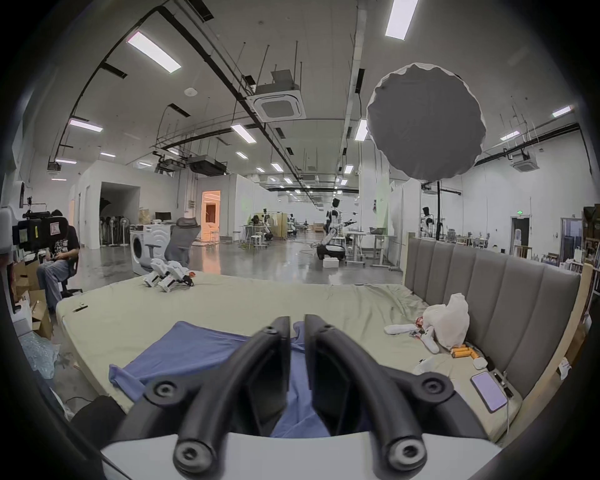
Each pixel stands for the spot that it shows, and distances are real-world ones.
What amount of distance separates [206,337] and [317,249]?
13.025 ft

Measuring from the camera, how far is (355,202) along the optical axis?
7329 mm

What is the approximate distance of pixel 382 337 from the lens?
56.9 centimetres

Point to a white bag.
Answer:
(449,325)

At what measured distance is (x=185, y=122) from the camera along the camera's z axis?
5.32 metres

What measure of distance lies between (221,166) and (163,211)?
3203 millimetres

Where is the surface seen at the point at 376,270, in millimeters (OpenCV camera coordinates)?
(1582, 627, 3438)

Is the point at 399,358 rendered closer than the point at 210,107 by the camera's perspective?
Yes

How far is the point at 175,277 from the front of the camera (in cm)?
93.7

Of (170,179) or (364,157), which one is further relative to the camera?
(170,179)

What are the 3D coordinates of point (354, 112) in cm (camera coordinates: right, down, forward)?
(191.1, -449.7, 500.6)

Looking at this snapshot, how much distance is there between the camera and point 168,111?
174.47 inches

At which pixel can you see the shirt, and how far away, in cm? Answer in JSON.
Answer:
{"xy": [188, 347], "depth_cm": 45.0}

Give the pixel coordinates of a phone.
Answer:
(488, 391)

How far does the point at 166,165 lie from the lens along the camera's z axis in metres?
5.84

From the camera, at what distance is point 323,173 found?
25.991 feet

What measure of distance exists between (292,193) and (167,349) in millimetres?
7958

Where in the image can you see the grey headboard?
(486, 291)

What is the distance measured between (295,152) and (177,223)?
7237 millimetres

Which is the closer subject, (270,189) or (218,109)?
(218,109)

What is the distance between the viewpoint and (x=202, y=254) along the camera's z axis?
4.60 meters
